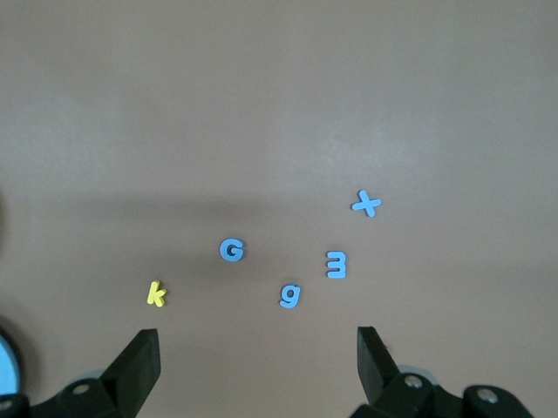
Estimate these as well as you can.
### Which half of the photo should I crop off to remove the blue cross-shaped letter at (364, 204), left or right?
Right.

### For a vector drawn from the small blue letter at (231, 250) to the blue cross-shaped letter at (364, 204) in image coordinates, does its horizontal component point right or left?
Right.

